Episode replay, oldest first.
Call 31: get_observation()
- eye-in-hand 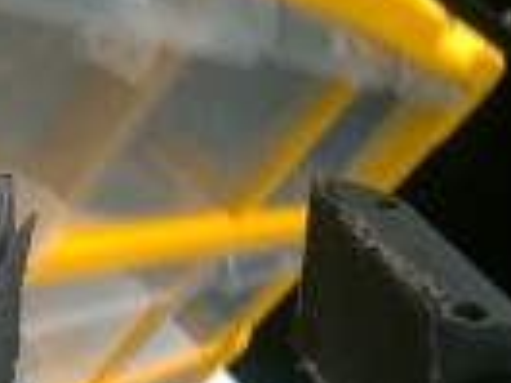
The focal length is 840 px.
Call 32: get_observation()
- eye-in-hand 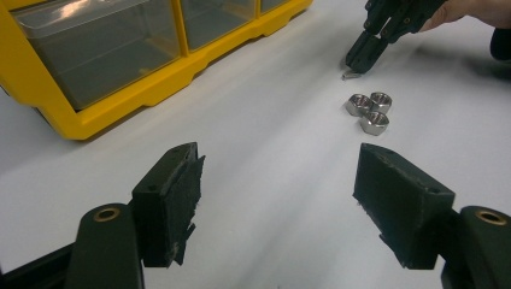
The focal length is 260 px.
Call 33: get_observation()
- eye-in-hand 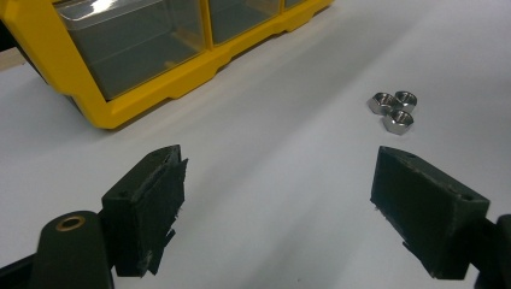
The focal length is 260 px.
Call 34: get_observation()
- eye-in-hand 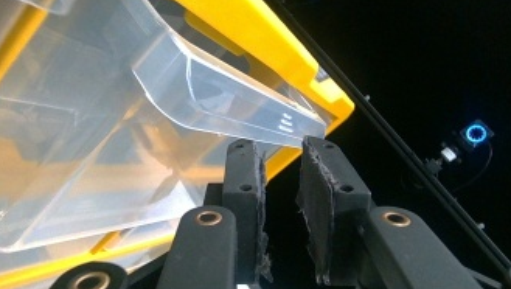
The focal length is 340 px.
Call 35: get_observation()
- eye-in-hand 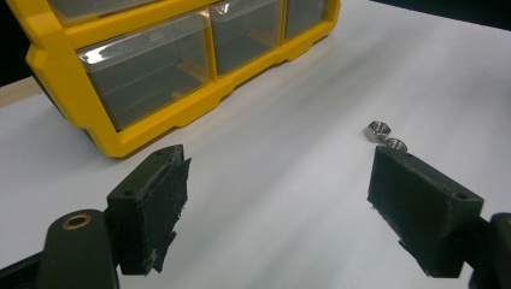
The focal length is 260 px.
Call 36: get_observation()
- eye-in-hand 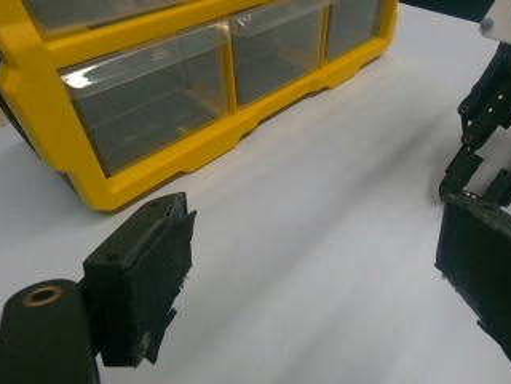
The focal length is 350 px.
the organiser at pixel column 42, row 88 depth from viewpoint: 18.4 centimeters.
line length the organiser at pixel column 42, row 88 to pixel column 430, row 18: 55.6 centimeters.
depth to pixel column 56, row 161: 20.9 centimeters.
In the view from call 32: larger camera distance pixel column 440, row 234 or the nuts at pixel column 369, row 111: The nuts at pixel column 369, row 111.
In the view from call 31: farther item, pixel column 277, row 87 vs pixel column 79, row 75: Pixel column 277, row 87.
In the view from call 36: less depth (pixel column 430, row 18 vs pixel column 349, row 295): Pixel column 349, row 295.
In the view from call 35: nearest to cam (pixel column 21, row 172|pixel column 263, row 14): Pixel column 21, row 172.
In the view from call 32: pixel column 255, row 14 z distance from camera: 33.2 centimeters.
